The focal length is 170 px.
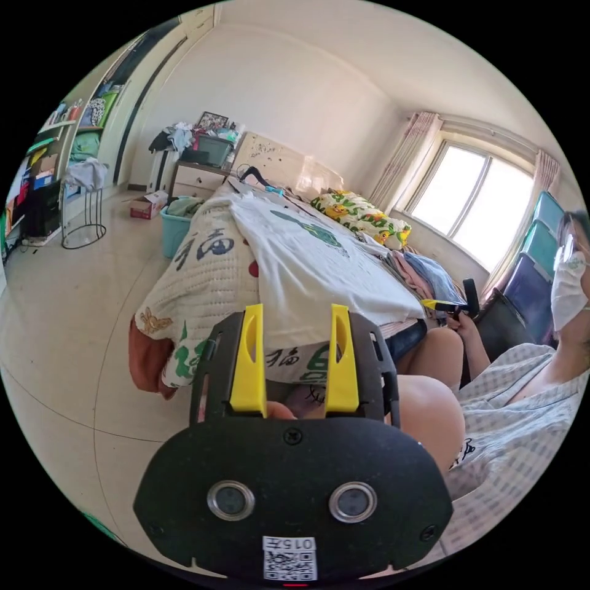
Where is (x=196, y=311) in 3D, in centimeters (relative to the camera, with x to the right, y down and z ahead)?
(-12.5, 1.3, 19.1)

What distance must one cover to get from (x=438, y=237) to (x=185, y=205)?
263.4 cm

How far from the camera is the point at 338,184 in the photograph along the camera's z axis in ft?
8.258

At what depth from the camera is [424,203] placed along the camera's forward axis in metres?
1.988

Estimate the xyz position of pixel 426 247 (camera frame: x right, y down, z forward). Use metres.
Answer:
(1.667, -0.694, 1.800)

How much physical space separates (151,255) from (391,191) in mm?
3018

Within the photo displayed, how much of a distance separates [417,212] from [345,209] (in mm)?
1405

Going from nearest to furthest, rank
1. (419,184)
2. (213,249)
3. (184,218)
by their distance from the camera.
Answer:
(213,249)
(184,218)
(419,184)

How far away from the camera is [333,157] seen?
2192 mm

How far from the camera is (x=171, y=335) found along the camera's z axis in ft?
0.765

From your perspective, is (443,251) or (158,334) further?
(443,251)

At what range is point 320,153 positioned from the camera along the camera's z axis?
2.119 metres

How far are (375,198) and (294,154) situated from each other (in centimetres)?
145.8

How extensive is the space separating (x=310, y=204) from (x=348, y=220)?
2.495 ft

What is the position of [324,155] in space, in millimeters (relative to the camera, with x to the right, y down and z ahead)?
(425, -2320, 2154)

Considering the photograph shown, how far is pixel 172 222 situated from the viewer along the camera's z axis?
2.505ft

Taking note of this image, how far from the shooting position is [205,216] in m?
0.350

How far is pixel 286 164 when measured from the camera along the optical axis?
6.766 ft

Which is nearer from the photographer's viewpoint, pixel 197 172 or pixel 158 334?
pixel 158 334

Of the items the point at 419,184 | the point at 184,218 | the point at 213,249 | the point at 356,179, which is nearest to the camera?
the point at 213,249

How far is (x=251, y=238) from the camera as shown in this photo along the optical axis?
24.2cm

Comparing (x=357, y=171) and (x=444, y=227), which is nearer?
(x=444, y=227)

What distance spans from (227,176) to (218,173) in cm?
10.3
